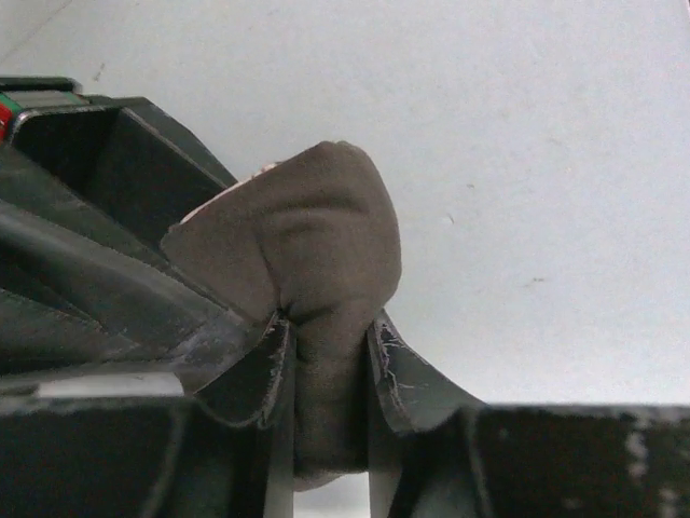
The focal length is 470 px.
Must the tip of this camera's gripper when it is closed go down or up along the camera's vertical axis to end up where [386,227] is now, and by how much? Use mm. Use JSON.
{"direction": "up", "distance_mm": 28}

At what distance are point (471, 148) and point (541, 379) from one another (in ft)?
0.236

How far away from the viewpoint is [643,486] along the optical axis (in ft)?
0.100

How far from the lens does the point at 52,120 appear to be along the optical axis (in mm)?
122

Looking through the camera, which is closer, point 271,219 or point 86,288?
point 86,288

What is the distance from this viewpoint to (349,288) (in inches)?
4.80

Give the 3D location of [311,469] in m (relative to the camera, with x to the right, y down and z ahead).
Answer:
(-0.009, 0.053, 0.116)

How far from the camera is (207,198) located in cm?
15.1

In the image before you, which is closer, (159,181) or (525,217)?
(525,217)

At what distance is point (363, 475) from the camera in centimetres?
16.9

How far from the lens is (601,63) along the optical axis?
0.391 ft

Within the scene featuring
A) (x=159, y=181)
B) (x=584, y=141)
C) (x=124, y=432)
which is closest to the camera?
(x=124, y=432)

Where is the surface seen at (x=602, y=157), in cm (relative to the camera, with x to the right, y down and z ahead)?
(6.8, -2.7, 12.3)

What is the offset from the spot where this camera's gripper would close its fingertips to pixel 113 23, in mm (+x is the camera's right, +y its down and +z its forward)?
(-85, -108, 24)

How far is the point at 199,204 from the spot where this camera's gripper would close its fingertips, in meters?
0.059

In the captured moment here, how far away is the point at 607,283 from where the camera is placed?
0.128 m

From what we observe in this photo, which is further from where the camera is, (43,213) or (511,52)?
(511,52)

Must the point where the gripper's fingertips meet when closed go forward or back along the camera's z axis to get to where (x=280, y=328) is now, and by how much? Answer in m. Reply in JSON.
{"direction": "back", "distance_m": 0.031}

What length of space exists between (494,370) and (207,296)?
0.295 feet

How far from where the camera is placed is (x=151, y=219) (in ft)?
0.517

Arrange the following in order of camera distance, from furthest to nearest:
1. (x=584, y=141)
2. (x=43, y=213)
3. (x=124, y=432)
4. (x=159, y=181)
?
(x=159, y=181), (x=584, y=141), (x=43, y=213), (x=124, y=432)

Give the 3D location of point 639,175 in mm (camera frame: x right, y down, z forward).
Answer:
(77, -22, 120)

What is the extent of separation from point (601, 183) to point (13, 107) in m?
0.153

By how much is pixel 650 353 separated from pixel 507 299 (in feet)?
0.131

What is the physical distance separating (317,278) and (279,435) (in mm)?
56

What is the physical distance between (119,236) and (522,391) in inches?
4.76

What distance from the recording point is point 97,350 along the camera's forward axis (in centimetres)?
10.7
